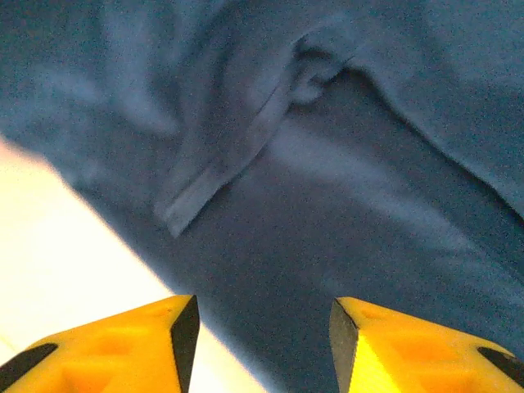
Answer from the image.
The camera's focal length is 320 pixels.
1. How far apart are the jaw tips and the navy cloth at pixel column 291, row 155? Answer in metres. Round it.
0.08 metres
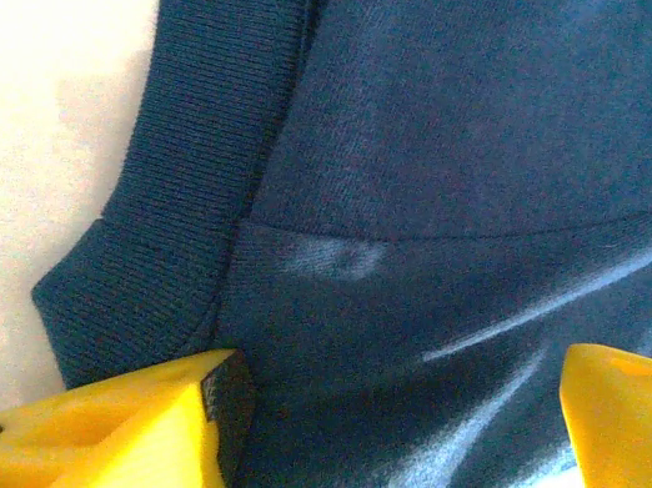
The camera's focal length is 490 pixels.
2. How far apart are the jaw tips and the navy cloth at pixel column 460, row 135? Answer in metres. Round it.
0.05 metres
